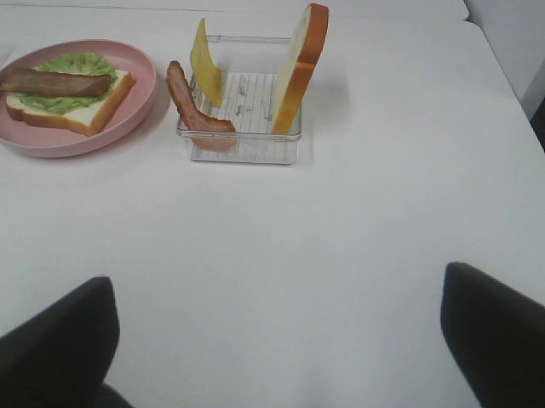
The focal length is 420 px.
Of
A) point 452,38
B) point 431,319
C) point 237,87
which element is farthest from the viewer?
point 452,38

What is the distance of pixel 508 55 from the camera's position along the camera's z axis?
0.585m

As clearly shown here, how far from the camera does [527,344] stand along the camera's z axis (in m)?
0.084

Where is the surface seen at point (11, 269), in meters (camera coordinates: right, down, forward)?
(-0.239, 0.074, 0.393)

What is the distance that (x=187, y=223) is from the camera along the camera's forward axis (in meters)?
0.428

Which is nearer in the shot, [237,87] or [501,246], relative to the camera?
[501,246]

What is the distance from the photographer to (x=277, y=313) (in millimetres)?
366

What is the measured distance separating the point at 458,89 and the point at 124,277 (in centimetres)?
47.2

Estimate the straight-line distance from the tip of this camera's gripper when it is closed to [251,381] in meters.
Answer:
0.242

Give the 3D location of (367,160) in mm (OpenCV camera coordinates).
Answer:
(108, -32, 485)

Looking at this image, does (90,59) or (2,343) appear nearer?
(2,343)

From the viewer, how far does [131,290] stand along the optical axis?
1.247ft

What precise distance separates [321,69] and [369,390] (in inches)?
16.57

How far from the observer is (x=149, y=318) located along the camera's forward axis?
36.4 centimetres

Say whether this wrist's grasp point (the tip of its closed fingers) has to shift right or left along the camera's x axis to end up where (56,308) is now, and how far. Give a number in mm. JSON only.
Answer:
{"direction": "left", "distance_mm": 48}

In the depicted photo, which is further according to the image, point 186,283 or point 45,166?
point 45,166

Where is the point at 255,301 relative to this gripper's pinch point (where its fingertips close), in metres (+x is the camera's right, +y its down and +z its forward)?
(-0.015, 0.068, 0.253)

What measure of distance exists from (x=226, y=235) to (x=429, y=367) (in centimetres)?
21.0

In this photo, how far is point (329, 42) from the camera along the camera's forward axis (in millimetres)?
642

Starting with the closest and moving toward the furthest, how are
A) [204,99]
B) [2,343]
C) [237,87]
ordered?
[2,343], [204,99], [237,87]

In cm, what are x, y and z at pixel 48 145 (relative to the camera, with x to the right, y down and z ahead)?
(-25.5, -4.9, 49.0)

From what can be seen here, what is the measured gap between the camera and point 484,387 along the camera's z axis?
0.100 m

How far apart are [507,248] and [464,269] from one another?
1.154 feet

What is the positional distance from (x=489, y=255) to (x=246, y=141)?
262 millimetres

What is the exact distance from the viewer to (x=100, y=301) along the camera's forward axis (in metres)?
0.107

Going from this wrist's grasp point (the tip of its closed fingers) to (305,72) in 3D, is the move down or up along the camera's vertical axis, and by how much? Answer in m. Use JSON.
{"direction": "up", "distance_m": 0.149}

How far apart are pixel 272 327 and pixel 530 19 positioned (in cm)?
49.1
